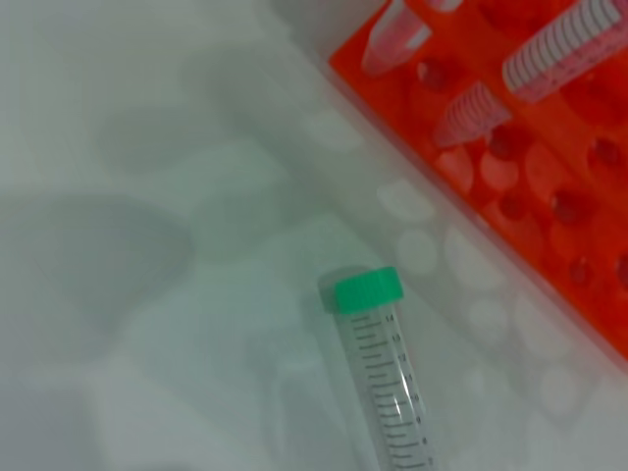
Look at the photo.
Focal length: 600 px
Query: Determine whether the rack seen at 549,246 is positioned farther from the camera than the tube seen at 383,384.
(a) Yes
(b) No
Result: a
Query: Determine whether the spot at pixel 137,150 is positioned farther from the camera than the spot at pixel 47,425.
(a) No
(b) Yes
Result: b
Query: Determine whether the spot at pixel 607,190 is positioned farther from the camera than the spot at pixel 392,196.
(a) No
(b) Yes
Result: a
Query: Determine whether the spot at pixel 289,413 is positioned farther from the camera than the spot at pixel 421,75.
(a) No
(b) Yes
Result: a
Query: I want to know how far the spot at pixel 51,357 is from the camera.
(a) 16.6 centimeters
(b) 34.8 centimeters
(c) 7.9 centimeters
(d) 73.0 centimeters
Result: a
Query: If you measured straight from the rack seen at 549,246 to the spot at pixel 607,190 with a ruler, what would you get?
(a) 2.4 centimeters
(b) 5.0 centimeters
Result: b
